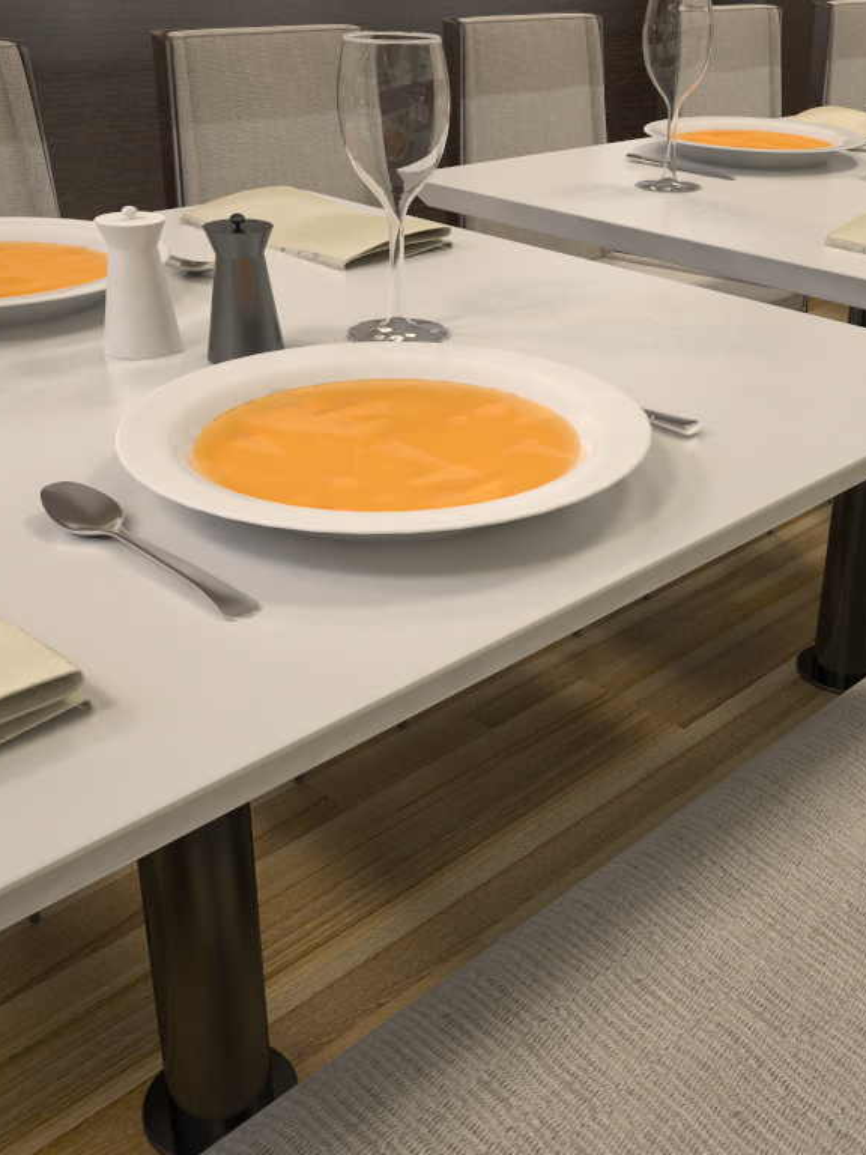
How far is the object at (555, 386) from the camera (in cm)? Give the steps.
Edges: (116, 440), (651, 440)
Actual size ~ 33.0 cm
Size in pixels = 651 - 116 = 535 px
Focal length ~ 1330 px
Depth = focal length * actual size / size in pixels = 1330 * 33.0 / 535 = 82.0 cm
